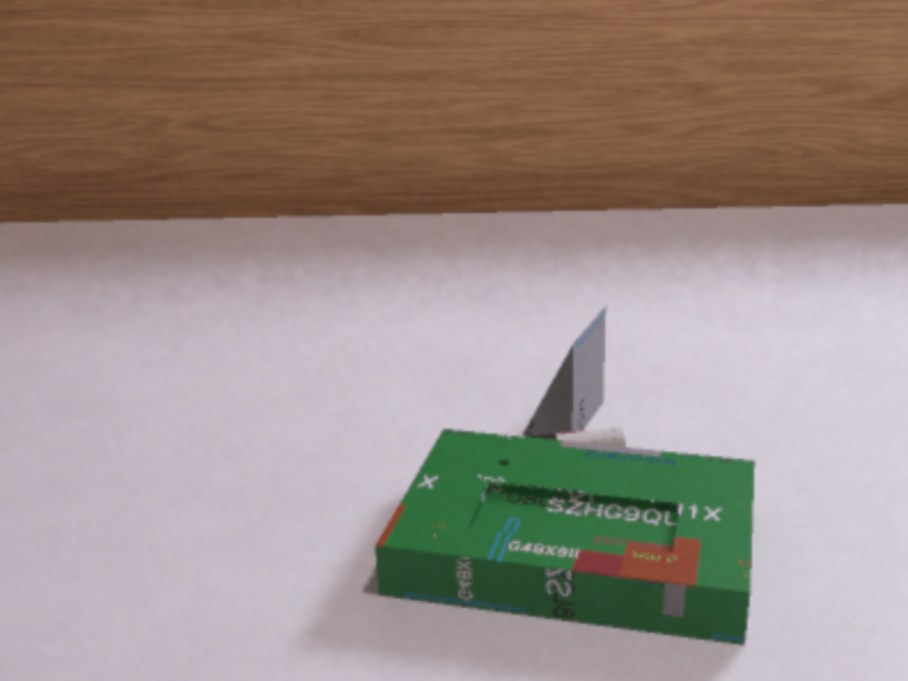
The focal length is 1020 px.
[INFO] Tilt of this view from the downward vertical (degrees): 65°
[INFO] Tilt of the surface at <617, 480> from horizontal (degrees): 0°
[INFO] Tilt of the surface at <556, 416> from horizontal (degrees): 90°
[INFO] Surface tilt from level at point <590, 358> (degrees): 90°
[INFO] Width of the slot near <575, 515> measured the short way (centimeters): 4.0 cm
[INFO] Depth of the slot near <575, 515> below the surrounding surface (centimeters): 0.6 cm
